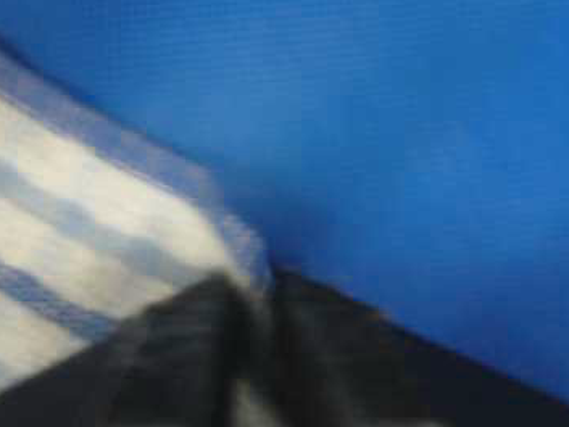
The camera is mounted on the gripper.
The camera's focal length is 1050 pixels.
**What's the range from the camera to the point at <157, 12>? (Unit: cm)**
15.9 centimeters

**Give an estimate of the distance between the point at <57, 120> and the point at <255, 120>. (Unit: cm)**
3.7 centimeters

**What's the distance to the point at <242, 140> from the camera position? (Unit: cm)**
15.6 centimeters

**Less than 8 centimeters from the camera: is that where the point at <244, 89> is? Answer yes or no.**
no

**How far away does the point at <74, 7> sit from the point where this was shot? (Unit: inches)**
6.3 inches

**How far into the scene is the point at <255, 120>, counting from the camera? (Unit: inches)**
6.2 inches

